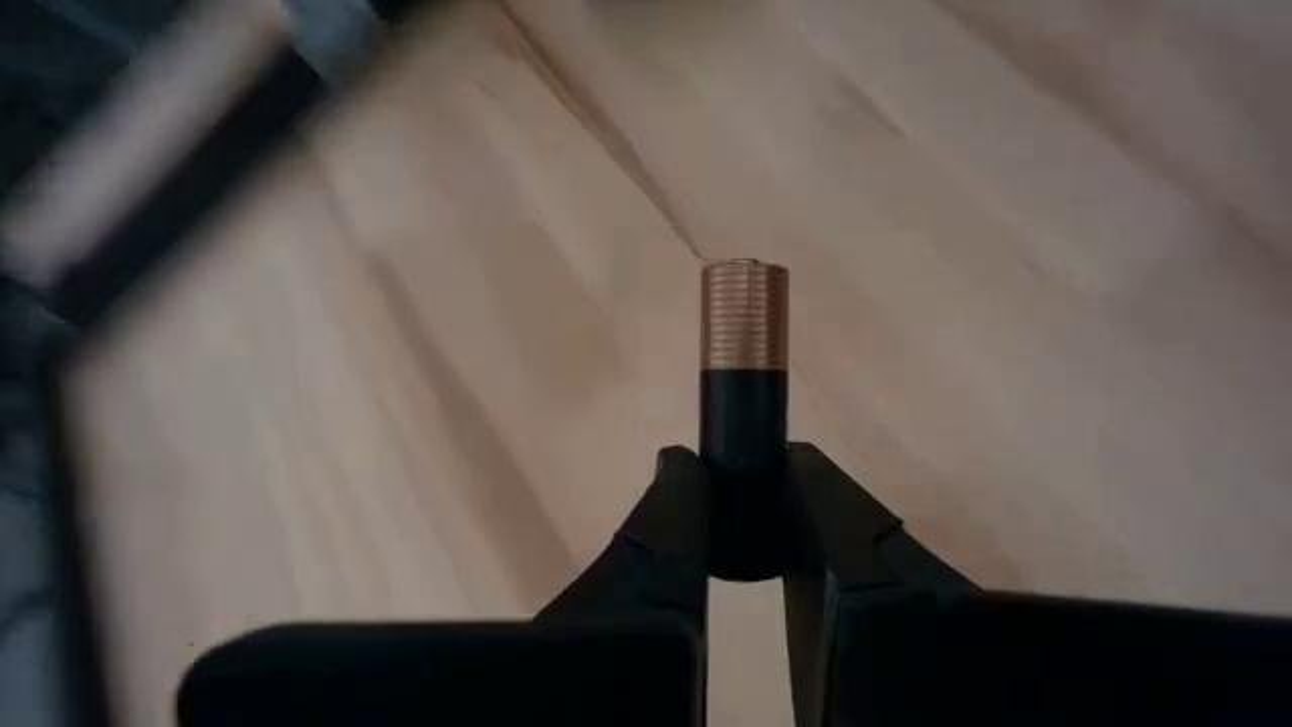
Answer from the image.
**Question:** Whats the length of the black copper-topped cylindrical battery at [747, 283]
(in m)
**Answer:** 0.05 meters

